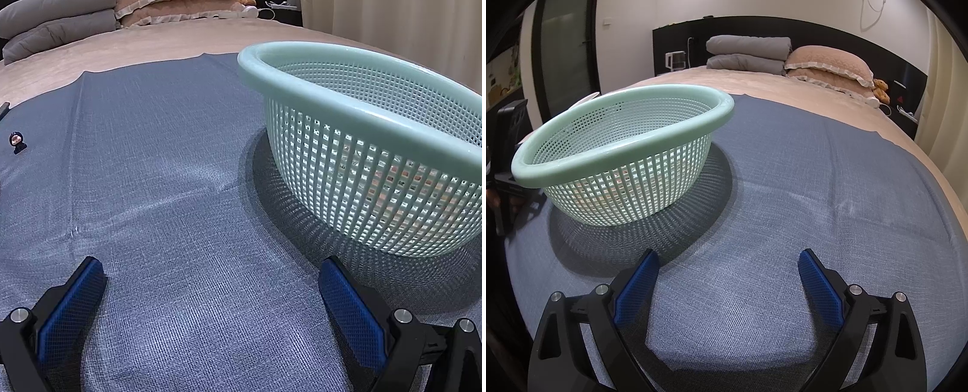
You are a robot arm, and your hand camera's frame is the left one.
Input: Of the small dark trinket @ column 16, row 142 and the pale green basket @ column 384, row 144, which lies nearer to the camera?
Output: pale green basket
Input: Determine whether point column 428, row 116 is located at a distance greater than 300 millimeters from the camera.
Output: nope
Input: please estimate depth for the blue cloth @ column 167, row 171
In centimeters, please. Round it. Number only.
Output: 17
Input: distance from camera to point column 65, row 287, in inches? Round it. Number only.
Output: 3
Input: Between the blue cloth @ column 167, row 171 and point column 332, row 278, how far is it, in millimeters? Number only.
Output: 121
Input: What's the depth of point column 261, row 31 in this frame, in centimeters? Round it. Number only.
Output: 66
